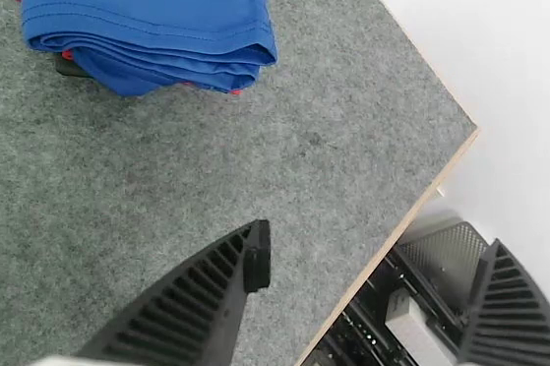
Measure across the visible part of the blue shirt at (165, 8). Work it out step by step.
True size ≈ 14.0 cm
Endpoints: (22, 8), (267, 8)
Size in the image = 267 - 22 = 245 px
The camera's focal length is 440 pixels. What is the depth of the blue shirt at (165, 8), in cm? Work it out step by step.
Distance = focal length · true size / size in the image = 440 · 14.0 / 245 = 25.1 cm
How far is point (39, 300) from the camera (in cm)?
23.2
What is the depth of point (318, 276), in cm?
31.9
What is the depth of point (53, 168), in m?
0.259
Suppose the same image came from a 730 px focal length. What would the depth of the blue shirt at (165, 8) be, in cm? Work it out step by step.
Distance = focal length · true size / size in the image = 730 · 14.0 / 245 = 41.7 cm
